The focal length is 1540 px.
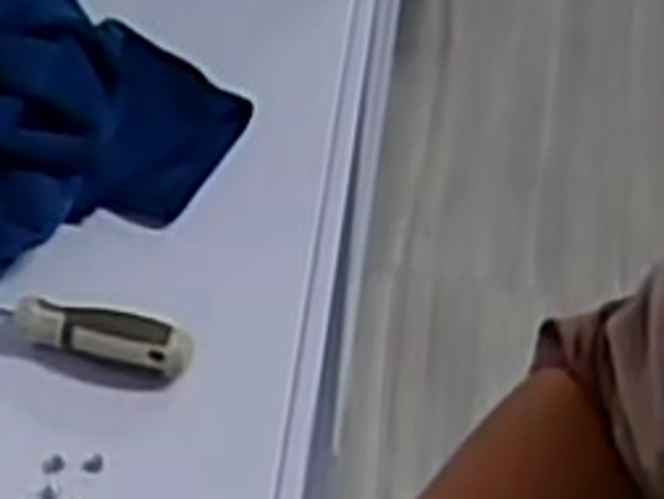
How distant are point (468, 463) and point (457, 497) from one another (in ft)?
0.037

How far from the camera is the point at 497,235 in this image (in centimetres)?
203.0

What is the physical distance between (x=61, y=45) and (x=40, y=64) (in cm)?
1.5

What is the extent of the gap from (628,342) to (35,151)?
0.391m

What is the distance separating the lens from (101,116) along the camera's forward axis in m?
0.795

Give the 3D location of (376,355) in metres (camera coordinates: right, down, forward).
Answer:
(0.052, 0.128, 1.897)

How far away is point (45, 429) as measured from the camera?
0.734 metres

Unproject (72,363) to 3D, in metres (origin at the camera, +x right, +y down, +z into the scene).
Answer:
(-0.127, 0.057, 0.754)

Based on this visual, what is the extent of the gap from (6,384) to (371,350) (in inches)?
45.50

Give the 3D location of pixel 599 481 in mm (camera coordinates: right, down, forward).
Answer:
(79, 69, 484)

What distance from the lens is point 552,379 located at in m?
0.506

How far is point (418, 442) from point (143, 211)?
107.3cm

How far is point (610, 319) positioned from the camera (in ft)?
1.637

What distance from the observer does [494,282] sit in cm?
193.9

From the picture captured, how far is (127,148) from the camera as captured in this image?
2.647 feet

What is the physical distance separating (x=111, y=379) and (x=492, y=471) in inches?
11.96

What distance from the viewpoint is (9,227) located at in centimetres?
76.8

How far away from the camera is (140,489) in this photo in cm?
72.1
